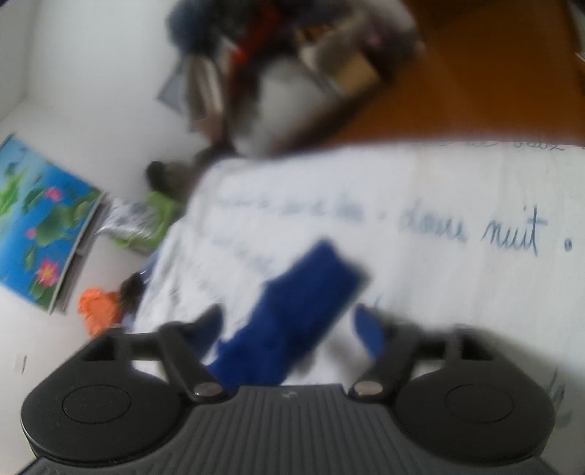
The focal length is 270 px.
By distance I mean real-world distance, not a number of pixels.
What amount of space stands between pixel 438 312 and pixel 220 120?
54.78 inches

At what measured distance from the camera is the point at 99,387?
47 mm

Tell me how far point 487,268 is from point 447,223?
37 millimetres

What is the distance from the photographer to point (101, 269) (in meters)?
2.038

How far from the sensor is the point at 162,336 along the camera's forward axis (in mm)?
82

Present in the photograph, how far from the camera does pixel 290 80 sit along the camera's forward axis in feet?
3.835

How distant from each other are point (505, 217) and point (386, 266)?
0.075 metres

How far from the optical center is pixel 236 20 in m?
0.947

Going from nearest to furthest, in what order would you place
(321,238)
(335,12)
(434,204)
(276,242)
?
(434,204), (321,238), (276,242), (335,12)

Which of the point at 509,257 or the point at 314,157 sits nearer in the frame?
the point at 509,257

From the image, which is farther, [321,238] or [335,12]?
[335,12]

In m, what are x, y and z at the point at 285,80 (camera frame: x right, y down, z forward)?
(-0.010, -0.817, 1.180)

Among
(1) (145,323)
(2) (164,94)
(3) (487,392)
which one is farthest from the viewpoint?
(2) (164,94)

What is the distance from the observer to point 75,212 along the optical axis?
1.971 metres

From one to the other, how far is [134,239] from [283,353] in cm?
242.8

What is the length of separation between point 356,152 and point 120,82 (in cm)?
243.2

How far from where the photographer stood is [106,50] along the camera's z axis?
138.6cm

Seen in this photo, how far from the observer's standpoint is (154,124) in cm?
208.2

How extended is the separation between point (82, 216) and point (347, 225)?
8.812ft

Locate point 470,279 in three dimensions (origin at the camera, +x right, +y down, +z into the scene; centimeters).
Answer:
(9.1, 1.7, 11.3)

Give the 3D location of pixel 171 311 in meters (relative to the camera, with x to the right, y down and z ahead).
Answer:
(-0.205, 0.116, 0.443)

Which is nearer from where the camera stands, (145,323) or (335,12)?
(145,323)

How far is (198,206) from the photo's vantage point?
553mm
